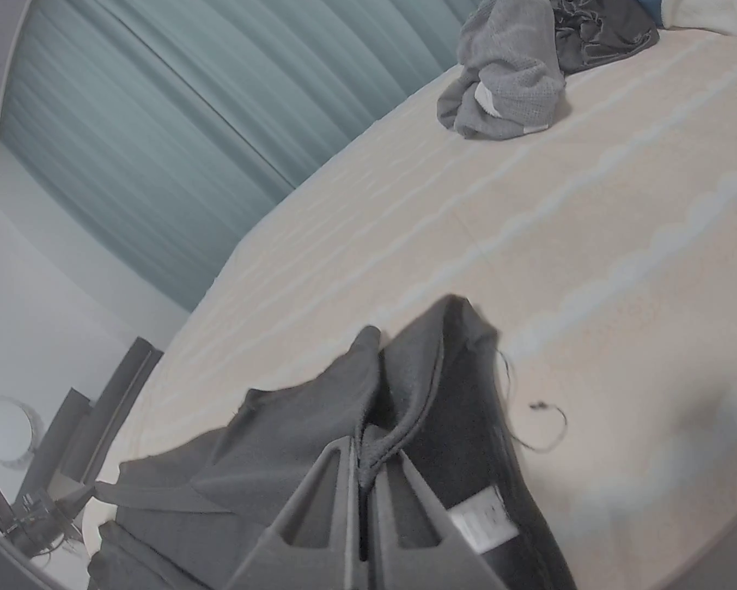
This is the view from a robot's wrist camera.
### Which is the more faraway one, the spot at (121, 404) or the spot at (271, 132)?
The spot at (121, 404)

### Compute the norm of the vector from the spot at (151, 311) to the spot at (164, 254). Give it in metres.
0.58 m

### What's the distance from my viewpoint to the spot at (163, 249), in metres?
1.76 m

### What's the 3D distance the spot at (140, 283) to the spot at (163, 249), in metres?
0.53 m

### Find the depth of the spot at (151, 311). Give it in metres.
1.99 m

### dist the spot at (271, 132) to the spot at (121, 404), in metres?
2.06 m

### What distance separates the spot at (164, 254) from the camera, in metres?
1.79 m

